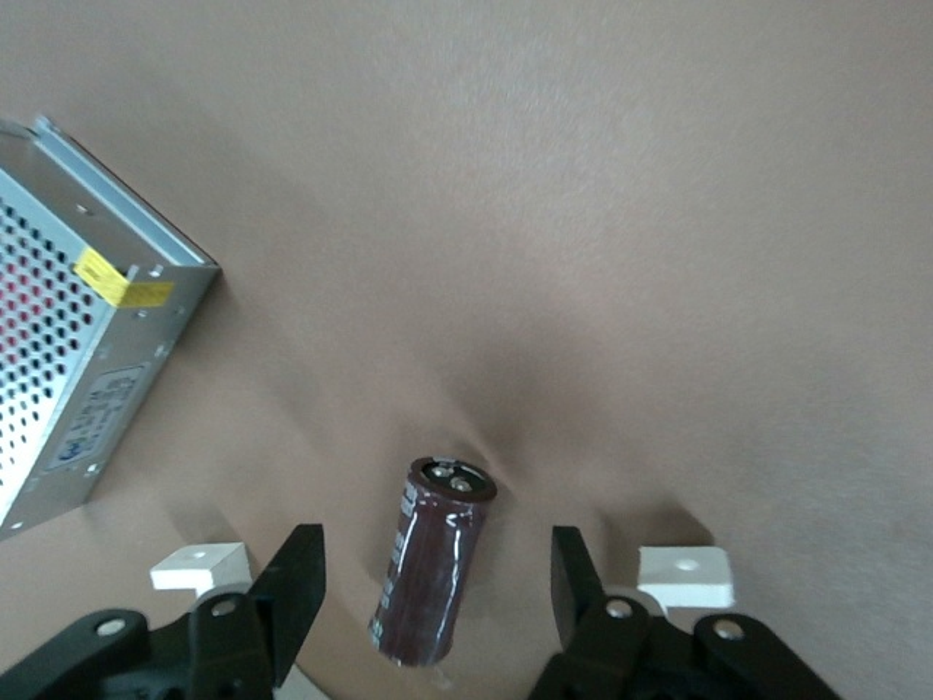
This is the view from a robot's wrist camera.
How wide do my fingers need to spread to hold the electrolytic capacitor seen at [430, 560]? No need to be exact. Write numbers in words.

Two centimetres.

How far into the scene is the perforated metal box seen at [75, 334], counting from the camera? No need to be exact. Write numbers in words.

Eighteen centimetres.

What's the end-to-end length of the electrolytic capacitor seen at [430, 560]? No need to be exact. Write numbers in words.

Six centimetres.

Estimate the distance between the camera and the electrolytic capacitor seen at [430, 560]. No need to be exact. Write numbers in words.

Seventeen centimetres.

